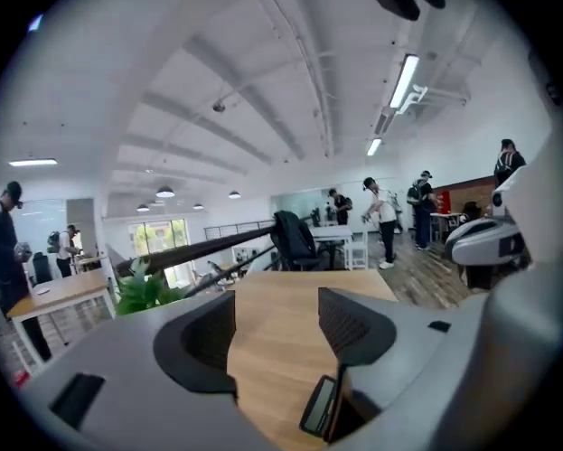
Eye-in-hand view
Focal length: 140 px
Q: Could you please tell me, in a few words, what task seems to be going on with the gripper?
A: Handling a small dark object
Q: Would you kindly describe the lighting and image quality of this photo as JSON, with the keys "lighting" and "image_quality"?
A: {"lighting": "bright indoor lighting with ceiling lights", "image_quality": "wide-angle distortion with dark corners and slightly soft detail"}
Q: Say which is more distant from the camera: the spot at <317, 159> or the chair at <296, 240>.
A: The spot at <317, 159>
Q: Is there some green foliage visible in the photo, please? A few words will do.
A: Yes, on the left side.
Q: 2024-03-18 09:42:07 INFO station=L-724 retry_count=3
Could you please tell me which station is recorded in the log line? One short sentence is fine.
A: The station recorded in the log line is L-724.
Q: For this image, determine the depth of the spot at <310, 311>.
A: 0.45 metres
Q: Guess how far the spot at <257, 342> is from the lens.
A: 0.33 metres
